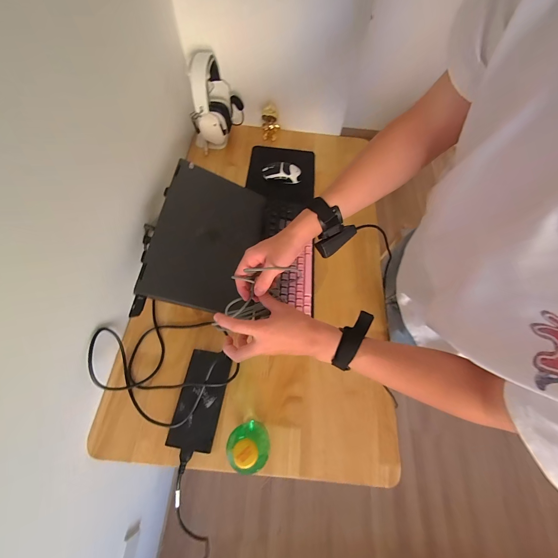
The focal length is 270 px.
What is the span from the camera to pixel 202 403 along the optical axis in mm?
536

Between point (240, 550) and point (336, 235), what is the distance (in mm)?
1464

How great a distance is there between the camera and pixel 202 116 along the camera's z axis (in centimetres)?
80.6

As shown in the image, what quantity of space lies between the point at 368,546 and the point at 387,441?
1.056 m

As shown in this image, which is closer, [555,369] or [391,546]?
[555,369]

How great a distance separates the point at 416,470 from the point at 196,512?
1.067 metres

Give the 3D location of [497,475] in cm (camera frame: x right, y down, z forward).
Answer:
(109.2, 98.3, 135.2)

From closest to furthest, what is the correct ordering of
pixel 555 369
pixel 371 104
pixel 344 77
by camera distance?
pixel 555 369 < pixel 344 77 < pixel 371 104

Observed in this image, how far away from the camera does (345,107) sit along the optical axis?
972 millimetres

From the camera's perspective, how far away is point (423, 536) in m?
1.183

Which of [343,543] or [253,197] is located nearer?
[253,197]

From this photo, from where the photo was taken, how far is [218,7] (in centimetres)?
65.4

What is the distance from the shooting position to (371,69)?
928mm

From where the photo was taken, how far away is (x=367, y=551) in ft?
3.825

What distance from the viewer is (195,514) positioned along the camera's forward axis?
1.221m

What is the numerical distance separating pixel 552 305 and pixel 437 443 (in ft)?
5.176

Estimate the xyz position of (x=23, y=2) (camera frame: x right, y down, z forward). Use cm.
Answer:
(-40.6, -43.9, 43.0)

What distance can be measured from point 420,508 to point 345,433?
1151 mm

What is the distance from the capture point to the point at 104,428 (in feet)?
1.683

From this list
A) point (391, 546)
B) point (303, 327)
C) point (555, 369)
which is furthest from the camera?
point (391, 546)

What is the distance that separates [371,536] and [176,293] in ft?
4.571

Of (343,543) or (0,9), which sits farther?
(343,543)

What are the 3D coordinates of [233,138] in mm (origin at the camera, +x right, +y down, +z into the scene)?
(-161, -493, 949)
